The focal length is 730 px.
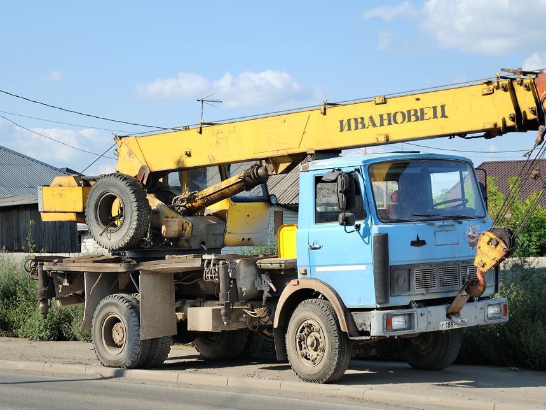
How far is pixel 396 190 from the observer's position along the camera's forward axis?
30.0ft

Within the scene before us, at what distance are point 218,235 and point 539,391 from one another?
5737 mm

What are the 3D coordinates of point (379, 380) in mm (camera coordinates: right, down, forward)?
(1446, 2372, 9802)

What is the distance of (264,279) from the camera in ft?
34.1

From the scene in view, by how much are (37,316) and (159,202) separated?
6.11 m

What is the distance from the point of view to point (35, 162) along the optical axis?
129 ft

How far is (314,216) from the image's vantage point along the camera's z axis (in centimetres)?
956

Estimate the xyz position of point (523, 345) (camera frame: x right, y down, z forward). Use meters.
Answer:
(3.64, 2.04, 10.45)

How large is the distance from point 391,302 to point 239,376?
2943mm

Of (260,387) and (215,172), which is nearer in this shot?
(260,387)

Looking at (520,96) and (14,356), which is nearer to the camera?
(520,96)

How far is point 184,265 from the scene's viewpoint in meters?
10.8

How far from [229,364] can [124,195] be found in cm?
326

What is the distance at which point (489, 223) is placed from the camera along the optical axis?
31.4ft

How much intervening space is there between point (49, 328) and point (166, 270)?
628cm

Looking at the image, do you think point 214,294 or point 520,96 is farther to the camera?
point 214,294

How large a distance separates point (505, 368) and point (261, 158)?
476 cm

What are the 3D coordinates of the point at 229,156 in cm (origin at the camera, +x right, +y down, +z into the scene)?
(-68, -77, 1152)

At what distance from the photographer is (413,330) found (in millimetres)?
8744

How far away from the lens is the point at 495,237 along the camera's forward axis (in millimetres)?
8790

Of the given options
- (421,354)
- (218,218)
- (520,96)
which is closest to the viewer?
(520,96)

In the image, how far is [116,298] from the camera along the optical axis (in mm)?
11734

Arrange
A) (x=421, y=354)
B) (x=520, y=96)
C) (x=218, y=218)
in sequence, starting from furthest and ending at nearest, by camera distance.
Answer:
1. (x=218, y=218)
2. (x=421, y=354)
3. (x=520, y=96)
